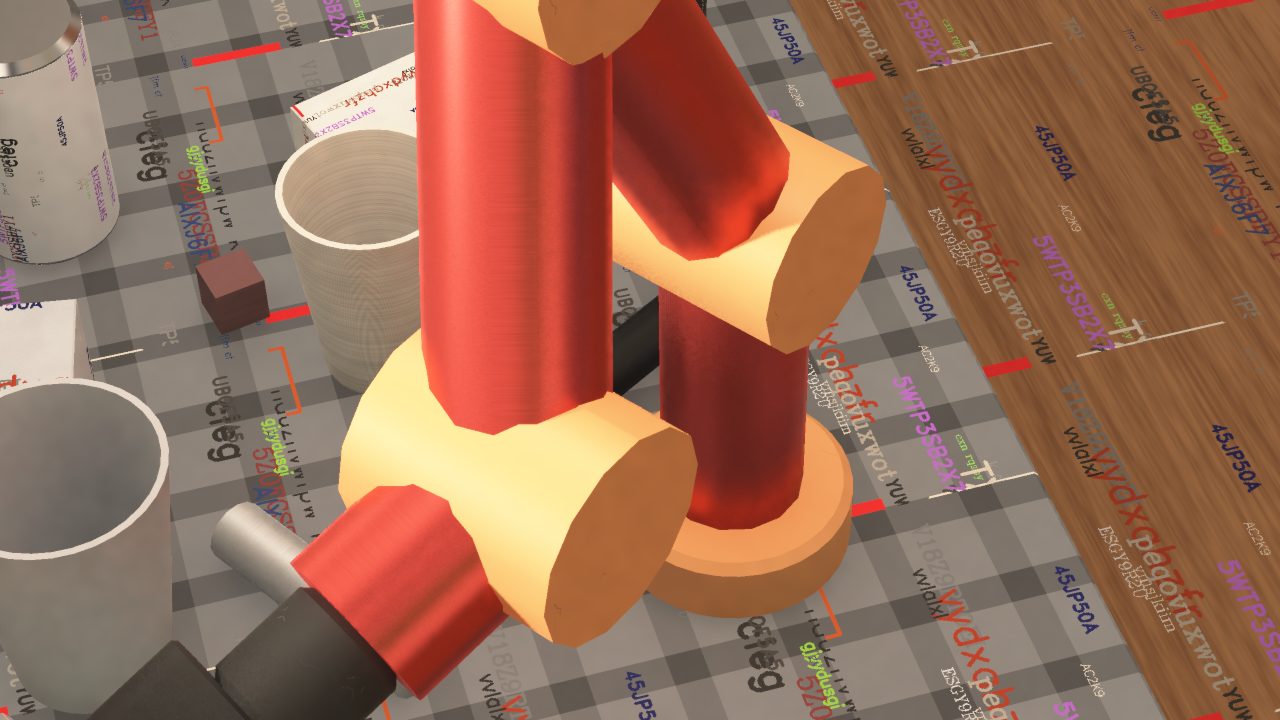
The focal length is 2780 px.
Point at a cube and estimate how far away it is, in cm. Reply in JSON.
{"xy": [232, 291], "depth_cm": 124.2}
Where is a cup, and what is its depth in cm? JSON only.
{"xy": [70, 500], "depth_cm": 111.9}
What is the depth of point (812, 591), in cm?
114.3
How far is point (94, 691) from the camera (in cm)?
109.9
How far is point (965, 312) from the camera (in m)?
2.149
